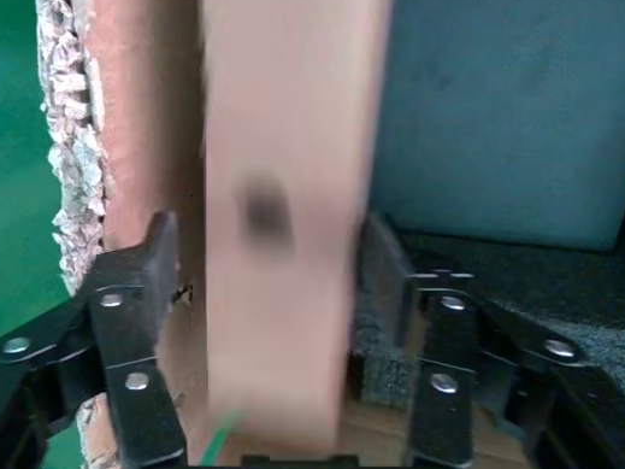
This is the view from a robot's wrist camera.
The large box seen at (90, 107) or the surface at (596, 76): which one is nearer the camera? the large box seen at (90, 107)
The surface at (83, 188) or the surface at (500, 379): which one is nearer the camera? the surface at (500, 379)
The surface at (597, 241) or the surface at (113, 247): which one is nearer the camera? the surface at (113, 247)
What is the direct line distance between the surface at (113, 247) and the large box seen at (90, 107)? Give it in millimeters. roughly 46 millimetres
The surface at (113, 134) — depth? Give it in millimeters. roughly 147 millimetres
How far away does the surface at (62, 159) sit from the point where this was shot? Give it in millimeters. roughly 136 millimetres
Give me the direct distance from the surface at (500, 379) to the surface at (62, 159). Give it in millimeters. roughly 122 millimetres
Please estimate how far the surface at (83, 188) lies from the surface at (597, 241). Give it in millimeters. roughly 356 millimetres
